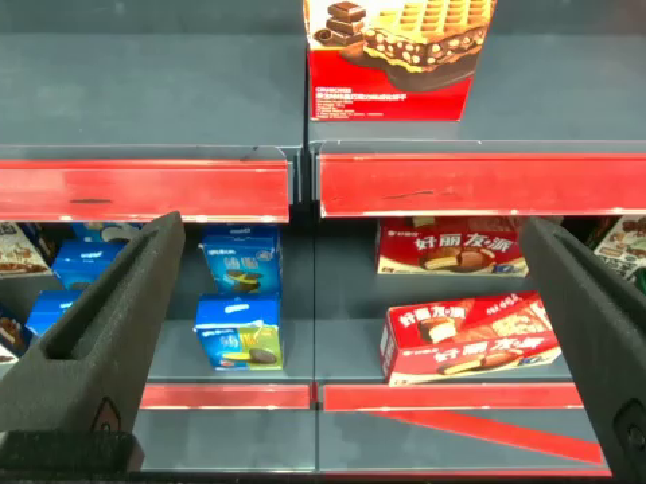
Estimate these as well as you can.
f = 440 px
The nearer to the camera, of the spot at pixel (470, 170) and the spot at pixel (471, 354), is the spot at pixel (470, 170).
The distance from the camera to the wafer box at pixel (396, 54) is 231 mm.
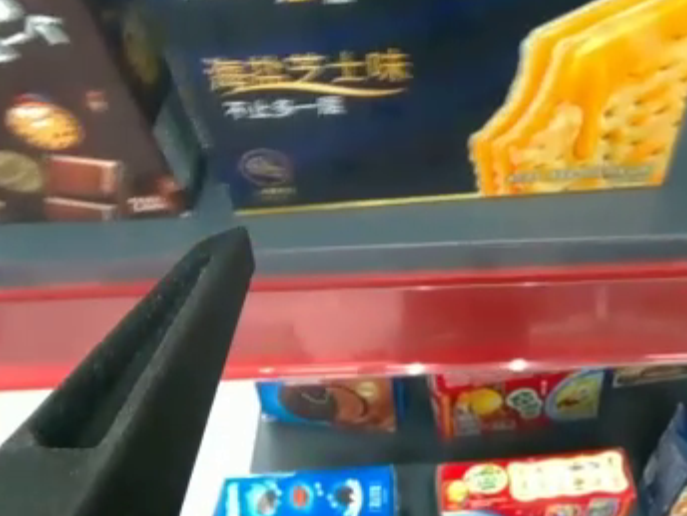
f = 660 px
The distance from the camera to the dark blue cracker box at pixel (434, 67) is 175 mm.
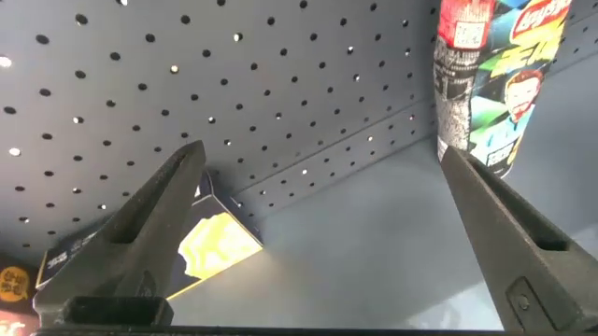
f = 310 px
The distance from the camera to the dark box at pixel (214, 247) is 269 mm.
